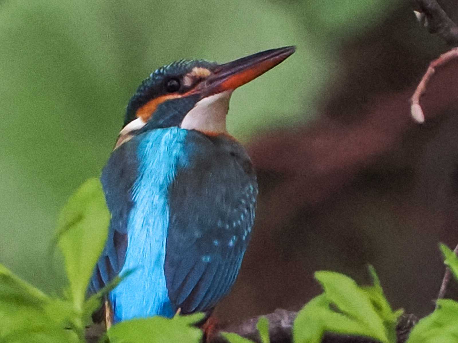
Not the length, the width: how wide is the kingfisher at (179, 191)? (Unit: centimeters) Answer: Just about 7.3 centimeters.
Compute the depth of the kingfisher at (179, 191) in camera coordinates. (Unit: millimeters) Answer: 478 millimeters from the camera.
